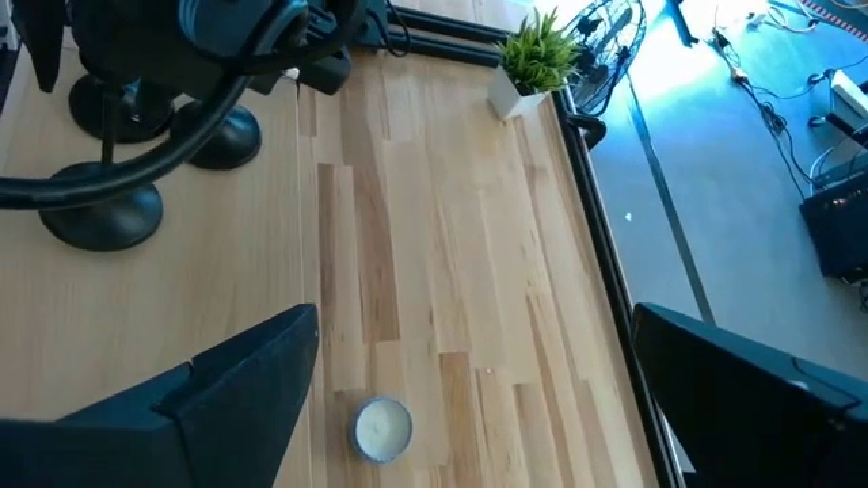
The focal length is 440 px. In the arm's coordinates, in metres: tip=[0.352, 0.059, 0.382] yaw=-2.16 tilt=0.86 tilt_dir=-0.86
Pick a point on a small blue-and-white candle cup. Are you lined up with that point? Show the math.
Small blue-and-white candle cup: pixel (381, 427)
Going straight down, the gripper lands at: (334, 425)
Error right in the image ≈ 0.045 m
Error up in the image ≈ -0.002 m
Image right, in the arm's axes = (cos(yaw), sin(yaw)) = (cos(-2.16), sin(-2.16)) = (-0.556, -0.831)
Image up, in the arm's axes = (-sin(yaw), cos(yaw)) = (0.831, -0.556)
Move = error right × image right + error up × image up = 0.045 × (-0.556, -0.831) + (-0.002) × (0.831, -0.556) = (-0.027, -0.036) m
Target = tip + move = (0.352, 0.059) + (-0.027, -0.036) = (0.325, 0.023) m
Length of the move = √((-0.027)² + (-0.036)²) = 0.045 m
Lined up (within 0.02 m)? 0.045 ≥ 0.02, so no
